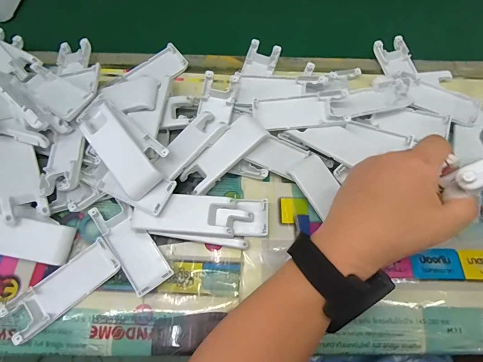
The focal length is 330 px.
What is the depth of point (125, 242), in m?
0.326
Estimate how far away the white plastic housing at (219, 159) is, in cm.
34.5
